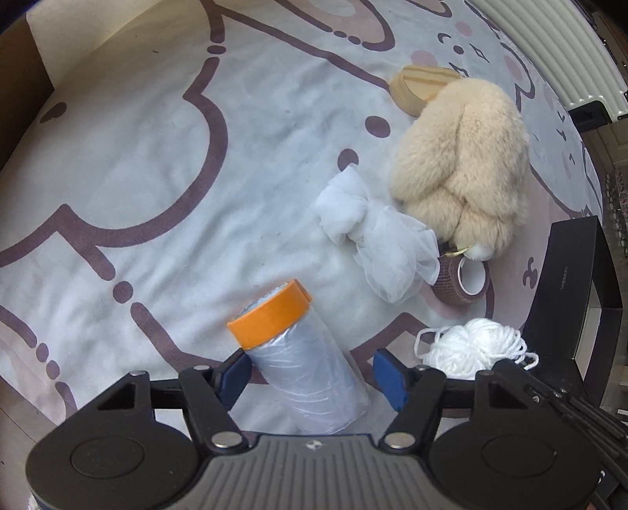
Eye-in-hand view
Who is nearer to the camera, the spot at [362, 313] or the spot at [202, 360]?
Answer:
The spot at [202, 360], I think.
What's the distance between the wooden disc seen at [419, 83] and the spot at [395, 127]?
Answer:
It comes to 4.8 cm.
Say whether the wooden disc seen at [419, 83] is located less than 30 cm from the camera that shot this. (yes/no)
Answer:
Yes
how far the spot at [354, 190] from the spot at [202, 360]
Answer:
Straight line: 13.4 cm.
